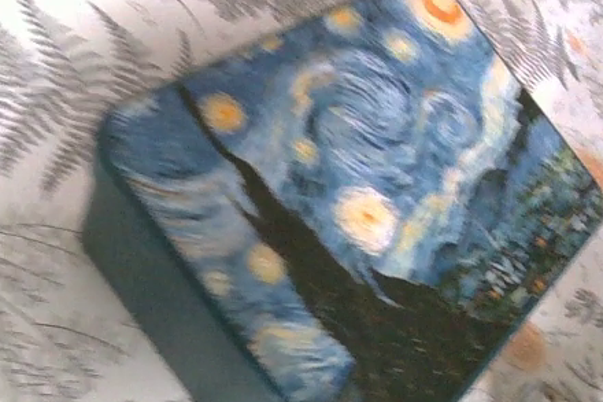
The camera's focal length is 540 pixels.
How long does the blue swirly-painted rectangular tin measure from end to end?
18.0 cm.
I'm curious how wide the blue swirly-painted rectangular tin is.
The blue swirly-painted rectangular tin: about 12.5 cm.
